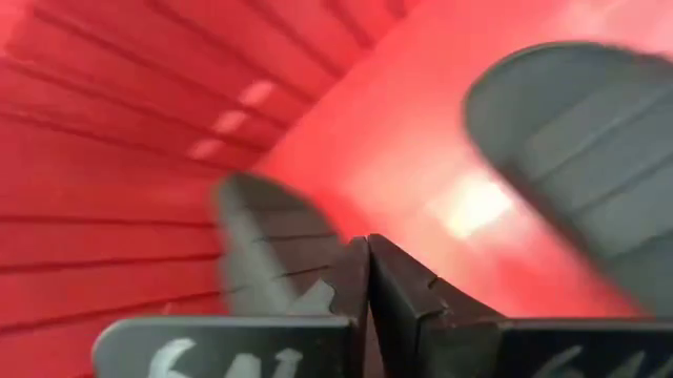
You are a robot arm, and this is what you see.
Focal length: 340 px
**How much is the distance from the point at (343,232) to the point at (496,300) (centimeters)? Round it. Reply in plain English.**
From the point at (343,232) to the point at (496,300) it is 11 cm.

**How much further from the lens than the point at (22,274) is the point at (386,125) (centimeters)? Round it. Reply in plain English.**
From the camera, the point at (386,125) is more distant than the point at (22,274) by 9 cm.

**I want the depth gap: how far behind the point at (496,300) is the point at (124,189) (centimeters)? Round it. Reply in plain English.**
From the camera, the point at (124,189) is more distant than the point at (496,300) by 4 cm.

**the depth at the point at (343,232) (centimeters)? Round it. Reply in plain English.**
The distance between the lens and the point at (343,232) is 26 cm.

